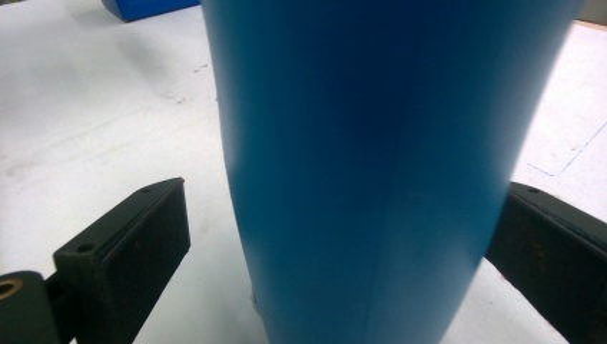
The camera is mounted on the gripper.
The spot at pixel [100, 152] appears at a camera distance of 241 mm.
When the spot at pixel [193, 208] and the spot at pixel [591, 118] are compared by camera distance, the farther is the spot at pixel [591, 118].
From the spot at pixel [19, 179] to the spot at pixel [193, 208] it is 144 mm.
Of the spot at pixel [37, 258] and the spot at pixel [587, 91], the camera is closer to the spot at pixel [37, 258].
